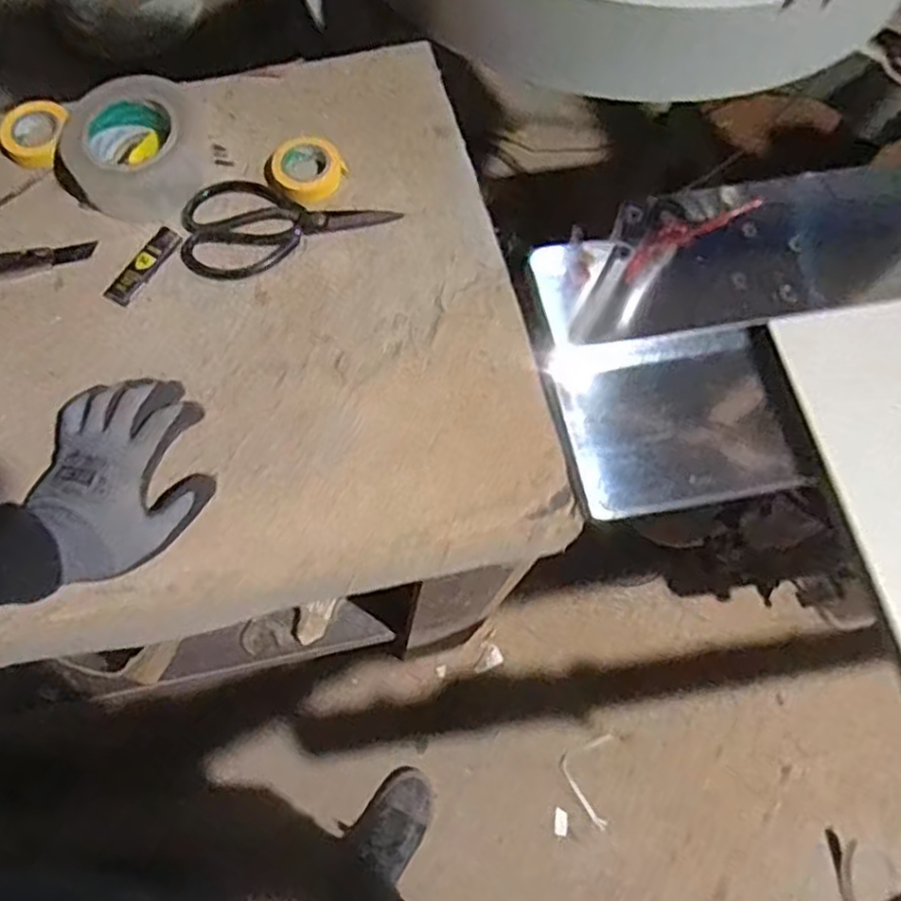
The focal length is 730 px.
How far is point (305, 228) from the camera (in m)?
0.636
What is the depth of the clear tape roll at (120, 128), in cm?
63.6
